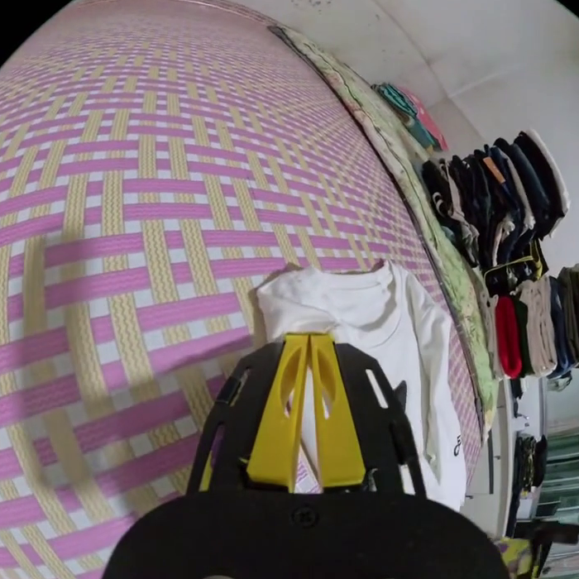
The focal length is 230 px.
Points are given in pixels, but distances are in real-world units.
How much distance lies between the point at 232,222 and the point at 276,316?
0.290 ft

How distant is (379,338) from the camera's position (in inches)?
9.31

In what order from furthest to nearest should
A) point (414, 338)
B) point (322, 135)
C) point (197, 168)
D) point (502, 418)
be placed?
point (502, 418) → point (322, 135) → point (414, 338) → point (197, 168)

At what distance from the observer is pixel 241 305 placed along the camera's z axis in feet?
0.548

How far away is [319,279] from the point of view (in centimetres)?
21.3

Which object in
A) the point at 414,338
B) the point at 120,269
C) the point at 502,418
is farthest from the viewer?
the point at 502,418

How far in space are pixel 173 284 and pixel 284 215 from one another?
13.6 cm

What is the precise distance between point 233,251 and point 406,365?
0.233 m

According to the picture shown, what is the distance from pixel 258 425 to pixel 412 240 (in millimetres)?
523

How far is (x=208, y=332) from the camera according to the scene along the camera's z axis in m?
0.144

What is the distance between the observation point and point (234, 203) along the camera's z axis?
20.3 centimetres

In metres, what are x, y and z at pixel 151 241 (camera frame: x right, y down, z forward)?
(-0.093, -0.036, 0.145)

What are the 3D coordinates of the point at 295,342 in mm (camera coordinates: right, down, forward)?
(3, 26, 114)

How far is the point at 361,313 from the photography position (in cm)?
24.1

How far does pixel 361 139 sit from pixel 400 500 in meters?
0.728

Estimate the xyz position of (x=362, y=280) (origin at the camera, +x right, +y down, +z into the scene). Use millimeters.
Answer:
(83, -11, 258)

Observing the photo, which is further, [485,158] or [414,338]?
[485,158]

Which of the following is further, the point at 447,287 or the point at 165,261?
the point at 447,287

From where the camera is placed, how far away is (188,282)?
150mm

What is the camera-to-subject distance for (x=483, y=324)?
0.496 meters

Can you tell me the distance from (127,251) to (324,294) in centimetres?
16.2

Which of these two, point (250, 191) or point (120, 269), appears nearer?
point (120, 269)

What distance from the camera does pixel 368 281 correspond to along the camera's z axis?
0.265 m
